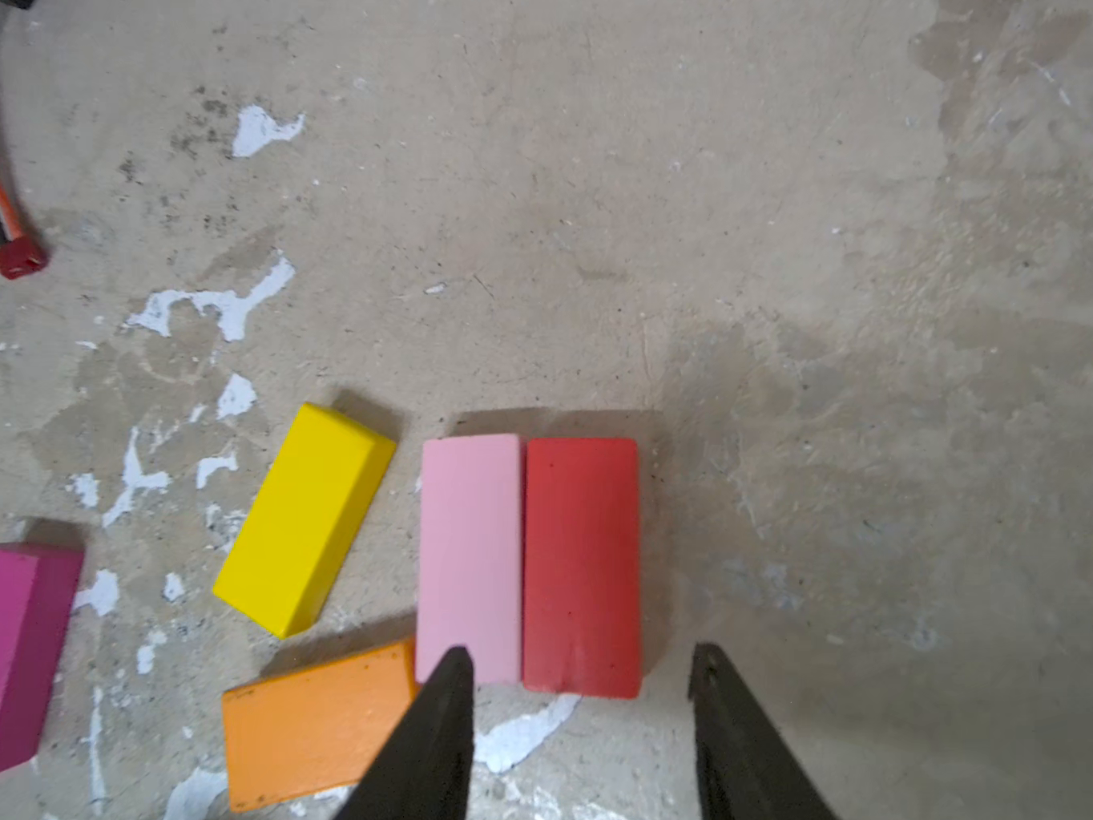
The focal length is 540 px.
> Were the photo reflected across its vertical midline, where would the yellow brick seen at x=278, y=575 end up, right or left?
right
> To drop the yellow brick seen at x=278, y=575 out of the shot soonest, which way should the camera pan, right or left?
right
